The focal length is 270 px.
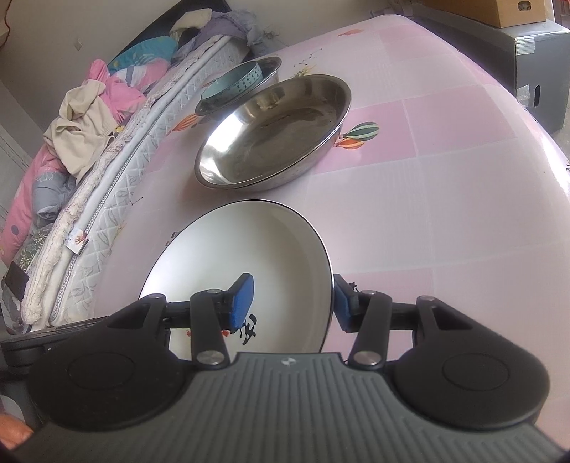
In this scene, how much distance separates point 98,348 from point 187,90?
1182 mm

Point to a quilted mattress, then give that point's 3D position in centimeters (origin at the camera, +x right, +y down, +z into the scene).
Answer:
[110, 172], at (-52.3, -13.3, 65.0)

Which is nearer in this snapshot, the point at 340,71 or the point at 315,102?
the point at 315,102

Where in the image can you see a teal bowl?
(232, 84)

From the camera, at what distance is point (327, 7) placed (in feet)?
4.543

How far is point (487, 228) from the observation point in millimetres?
145

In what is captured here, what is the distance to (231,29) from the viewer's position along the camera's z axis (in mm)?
1303

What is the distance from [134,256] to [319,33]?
1884mm

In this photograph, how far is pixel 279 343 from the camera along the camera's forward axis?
0.484 feet

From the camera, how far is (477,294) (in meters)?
0.127

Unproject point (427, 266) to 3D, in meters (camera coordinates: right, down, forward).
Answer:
(0.090, 0.031, 0.155)

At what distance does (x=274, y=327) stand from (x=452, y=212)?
14.6cm

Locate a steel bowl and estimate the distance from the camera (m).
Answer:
(273, 68), 0.380 m

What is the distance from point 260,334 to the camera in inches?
6.44

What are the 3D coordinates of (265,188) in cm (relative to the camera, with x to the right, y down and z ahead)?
(-2.1, -2.7, 24.8)

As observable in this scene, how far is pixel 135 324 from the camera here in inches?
2.74

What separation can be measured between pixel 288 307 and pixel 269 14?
1.993 metres

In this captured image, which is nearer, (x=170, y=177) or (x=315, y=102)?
(x=315, y=102)

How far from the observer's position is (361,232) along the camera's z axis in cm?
19.3

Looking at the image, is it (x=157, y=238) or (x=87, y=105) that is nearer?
(x=157, y=238)

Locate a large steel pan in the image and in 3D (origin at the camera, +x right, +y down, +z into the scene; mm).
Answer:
[274,132], at (-17, -108, 325)
